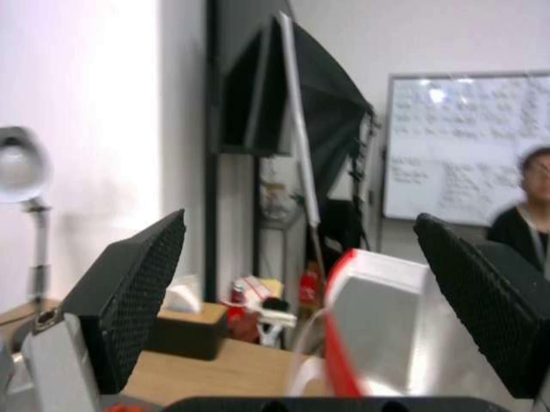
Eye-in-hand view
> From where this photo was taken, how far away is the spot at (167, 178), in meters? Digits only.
0.805
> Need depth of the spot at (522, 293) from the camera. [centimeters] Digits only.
7.3
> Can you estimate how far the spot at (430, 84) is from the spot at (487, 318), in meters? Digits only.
2.503
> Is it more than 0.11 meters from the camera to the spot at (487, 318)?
Nope.
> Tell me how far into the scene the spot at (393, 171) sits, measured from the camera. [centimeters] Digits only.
229.6
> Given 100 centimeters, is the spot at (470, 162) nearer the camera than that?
Nope.
